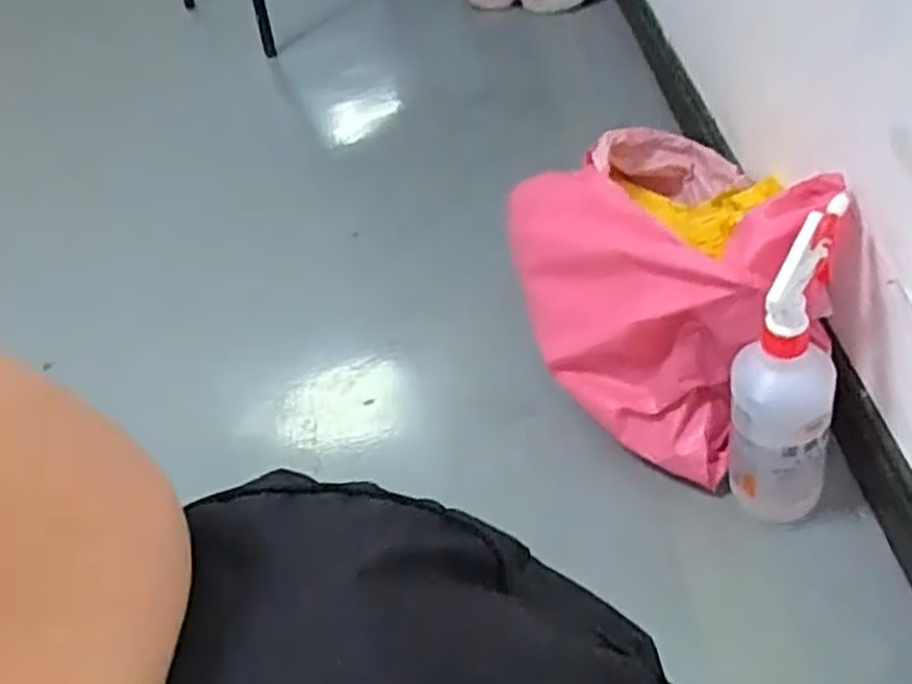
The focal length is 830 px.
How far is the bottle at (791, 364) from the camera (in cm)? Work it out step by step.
Edges: (811, 211), (789, 523)
True span ≈ 23.7 cm
Span in pixels = √((811 - 789)² + (523 - 211)²) = 313 px
Depth = focal length · true span / span in pixels = 830 · 23.7 / 313 = 62.8 cm
